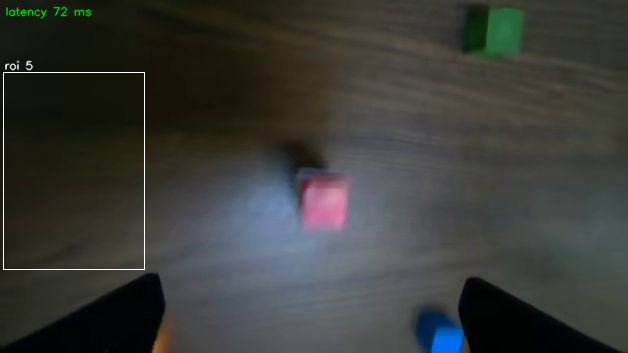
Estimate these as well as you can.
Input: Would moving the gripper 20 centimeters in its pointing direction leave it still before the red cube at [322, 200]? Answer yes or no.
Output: no
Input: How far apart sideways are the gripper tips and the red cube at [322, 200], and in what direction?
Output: 0.3 centimeters to the right
